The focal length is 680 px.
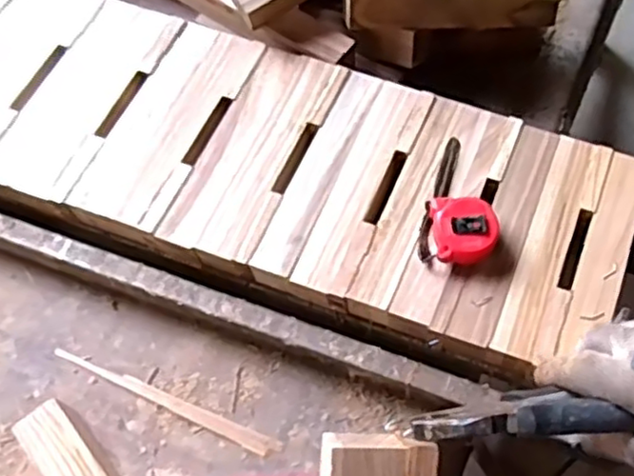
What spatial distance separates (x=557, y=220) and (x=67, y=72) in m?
0.54

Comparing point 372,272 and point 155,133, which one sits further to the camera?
point 155,133

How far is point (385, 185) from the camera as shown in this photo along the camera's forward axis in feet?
2.24

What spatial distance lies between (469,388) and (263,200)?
0.898ft

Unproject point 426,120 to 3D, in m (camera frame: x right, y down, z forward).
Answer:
(0.119, -0.124, 0.709)

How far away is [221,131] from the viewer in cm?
73.7

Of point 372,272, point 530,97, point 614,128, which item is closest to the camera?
point 372,272

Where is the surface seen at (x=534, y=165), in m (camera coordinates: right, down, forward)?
(0.225, -0.075, 0.671)

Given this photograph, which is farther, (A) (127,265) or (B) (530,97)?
(B) (530,97)

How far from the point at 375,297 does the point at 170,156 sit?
0.863ft

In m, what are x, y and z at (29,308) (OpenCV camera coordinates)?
(-0.294, 0.076, 0.778)

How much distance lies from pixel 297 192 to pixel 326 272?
9.4 cm

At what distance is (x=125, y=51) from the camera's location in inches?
31.25

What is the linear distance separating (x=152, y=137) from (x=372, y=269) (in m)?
0.28

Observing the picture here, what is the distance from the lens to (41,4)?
83.1 centimetres

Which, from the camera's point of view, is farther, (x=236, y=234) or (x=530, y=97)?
(x=530, y=97)

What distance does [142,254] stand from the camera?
2.389ft

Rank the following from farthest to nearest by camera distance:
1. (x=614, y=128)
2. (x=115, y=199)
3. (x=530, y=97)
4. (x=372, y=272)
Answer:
(x=614, y=128) > (x=530, y=97) > (x=115, y=199) > (x=372, y=272)

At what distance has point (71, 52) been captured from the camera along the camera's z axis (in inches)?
31.61

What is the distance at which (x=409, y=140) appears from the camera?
0.70 m

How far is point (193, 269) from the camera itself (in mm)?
714

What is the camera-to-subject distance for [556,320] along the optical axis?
59.5 centimetres

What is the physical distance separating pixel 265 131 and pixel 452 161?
0.644 ft
